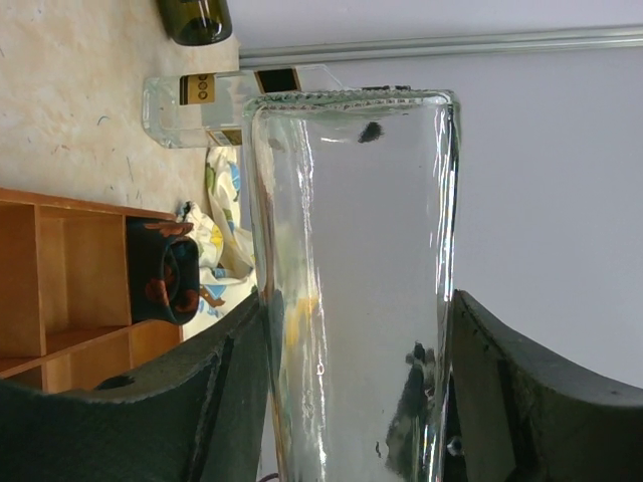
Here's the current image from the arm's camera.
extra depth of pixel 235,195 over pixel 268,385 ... 22.2 inches.
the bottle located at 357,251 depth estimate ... 4.4 inches.
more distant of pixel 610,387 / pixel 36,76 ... Pixel 36,76.
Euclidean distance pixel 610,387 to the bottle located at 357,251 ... 2.5 inches.
